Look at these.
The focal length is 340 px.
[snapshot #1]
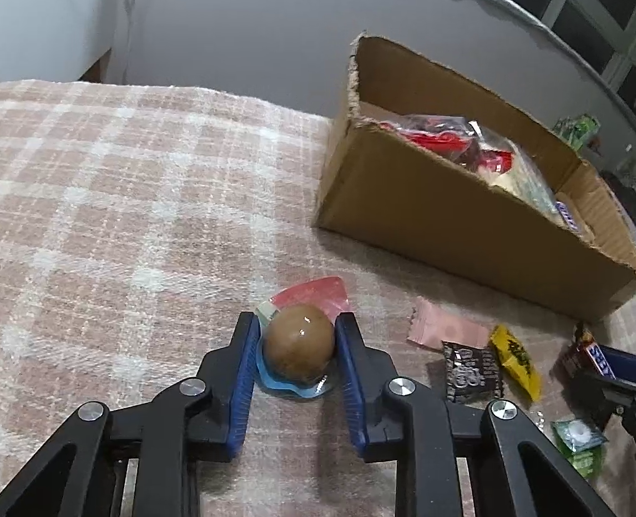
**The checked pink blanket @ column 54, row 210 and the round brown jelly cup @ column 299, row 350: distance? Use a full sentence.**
The direct distance between the checked pink blanket @ column 54, row 210 and the round brown jelly cup @ column 299, row 350 works out to 12.8 cm.

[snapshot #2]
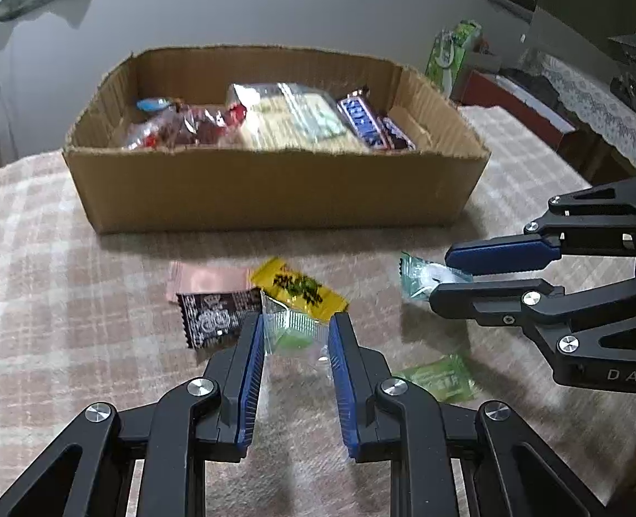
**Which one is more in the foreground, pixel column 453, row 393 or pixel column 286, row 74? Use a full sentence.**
For pixel column 453, row 393 versus pixel column 286, row 74, closer to the camera is pixel column 453, row 393.

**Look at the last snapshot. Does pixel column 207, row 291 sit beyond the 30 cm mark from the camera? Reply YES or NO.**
NO

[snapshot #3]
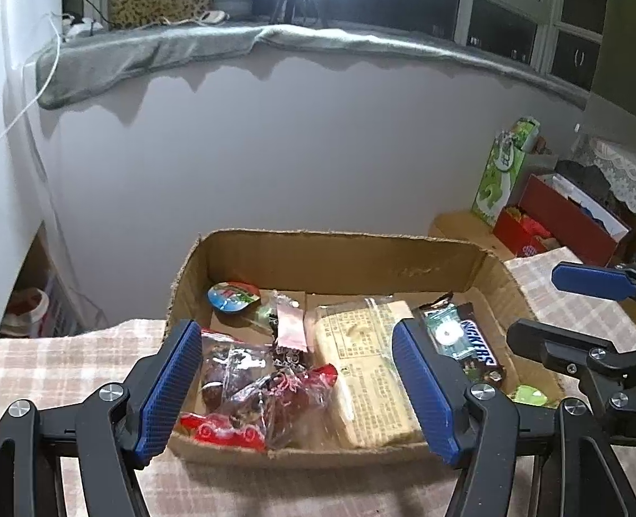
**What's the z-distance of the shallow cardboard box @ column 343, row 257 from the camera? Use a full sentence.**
The depth of the shallow cardboard box @ column 343, row 257 is 28.8 cm.

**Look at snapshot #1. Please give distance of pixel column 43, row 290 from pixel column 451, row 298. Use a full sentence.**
The actual distance between pixel column 43, row 290 and pixel column 451, row 298 is close to 19.3 cm.

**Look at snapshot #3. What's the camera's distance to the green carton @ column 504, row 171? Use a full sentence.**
Seen from the camera, the green carton @ column 504, row 171 lies at a depth of 80.7 cm.

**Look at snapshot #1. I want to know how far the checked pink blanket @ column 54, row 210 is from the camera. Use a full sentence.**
From the lens, the checked pink blanket @ column 54, row 210 is about 12.3 cm away.

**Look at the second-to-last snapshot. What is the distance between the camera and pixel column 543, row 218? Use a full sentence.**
The distance between the lens and pixel column 543, row 218 is 14.7 cm.

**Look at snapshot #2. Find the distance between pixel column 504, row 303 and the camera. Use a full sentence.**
The z-distance from the camera to pixel column 504, row 303 is 12.3 cm.

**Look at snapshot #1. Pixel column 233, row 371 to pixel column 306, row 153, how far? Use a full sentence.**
The Euclidean distance from pixel column 233, row 371 to pixel column 306, row 153 measures 15.3 cm.

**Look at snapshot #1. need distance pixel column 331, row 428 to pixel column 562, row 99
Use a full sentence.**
Pixel column 331, row 428 and pixel column 562, row 99 sit about 99.3 cm from each other.

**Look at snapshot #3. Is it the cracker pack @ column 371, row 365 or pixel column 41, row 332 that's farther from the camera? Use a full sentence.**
Of the cracker pack @ column 371, row 365 and pixel column 41, row 332, the camera is farther from pixel column 41, row 332.

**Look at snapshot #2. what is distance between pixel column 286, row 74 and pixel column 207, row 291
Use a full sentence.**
Between pixel column 286, row 74 and pixel column 207, row 291, the distance is 21.9 cm.

